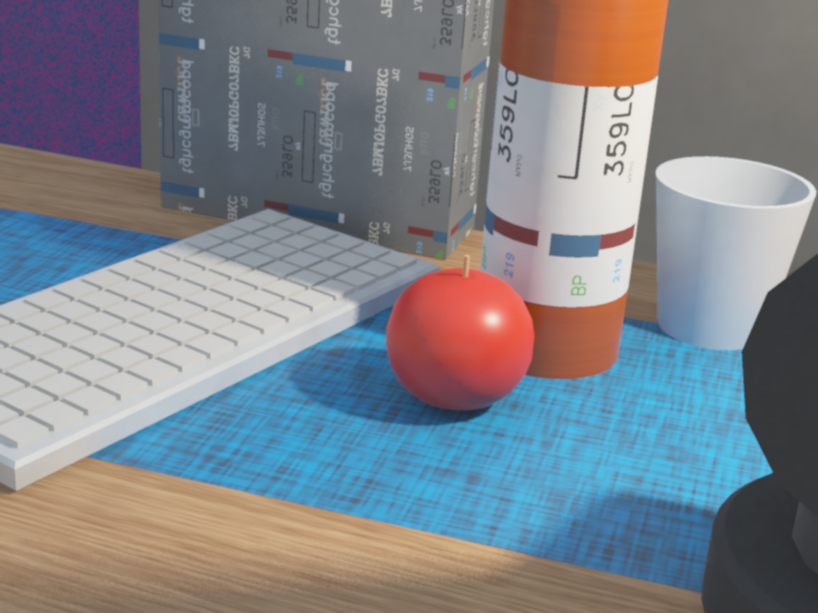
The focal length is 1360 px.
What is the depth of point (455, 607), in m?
0.51
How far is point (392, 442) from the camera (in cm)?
61.5
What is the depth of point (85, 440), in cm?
58.0
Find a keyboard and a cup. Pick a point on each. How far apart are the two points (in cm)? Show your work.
Keyboard: pixel (176, 331), depth: about 66.7 cm
Cup: pixel (723, 244), depth: about 69.5 cm
Offset across the image: about 27.8 cm
Depth offset = 69.5 - 66.7 = 2.8 cm
Straight-line distance = sqrt(offset across the image^2 + depth offset^2) = sqrt(27.8^2 + 2.8^2) = 27.9 cm
